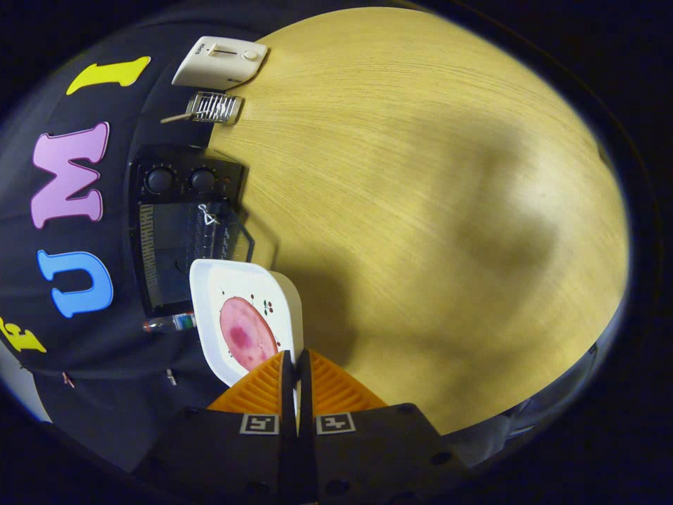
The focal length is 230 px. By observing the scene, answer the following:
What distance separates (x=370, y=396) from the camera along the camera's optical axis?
0.293 ft

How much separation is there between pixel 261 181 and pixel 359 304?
9.17 inches

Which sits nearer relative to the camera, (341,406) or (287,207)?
(341,406)

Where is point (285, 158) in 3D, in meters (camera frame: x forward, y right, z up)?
(0.266, -0.062, 0.142)

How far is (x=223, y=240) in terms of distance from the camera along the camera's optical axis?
1.155ft

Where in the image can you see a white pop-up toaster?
(219, 62)

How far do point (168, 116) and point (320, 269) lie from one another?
688mm

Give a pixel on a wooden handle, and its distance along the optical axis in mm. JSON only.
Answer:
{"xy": [175, 118], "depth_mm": 277}

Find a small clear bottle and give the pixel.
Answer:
(170, 322)

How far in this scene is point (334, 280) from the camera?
23.2 centimetres

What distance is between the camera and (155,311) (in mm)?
338

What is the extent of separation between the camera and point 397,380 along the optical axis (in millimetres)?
189

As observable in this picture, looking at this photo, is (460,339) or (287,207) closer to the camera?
(460,339)

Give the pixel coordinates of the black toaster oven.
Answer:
(184, 232)

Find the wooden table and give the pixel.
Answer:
(419, 210)

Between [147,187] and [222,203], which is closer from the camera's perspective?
[147,187]

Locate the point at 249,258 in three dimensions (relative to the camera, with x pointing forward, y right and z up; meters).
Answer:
(0.326, -0.131, -0.010)

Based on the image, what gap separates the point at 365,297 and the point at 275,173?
213mm

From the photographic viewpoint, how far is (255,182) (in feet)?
1.006

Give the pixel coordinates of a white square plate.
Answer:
(216, 280)

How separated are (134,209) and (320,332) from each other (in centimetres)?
33.0

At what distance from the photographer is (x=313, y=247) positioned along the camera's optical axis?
248mm

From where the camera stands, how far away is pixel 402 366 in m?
0.186
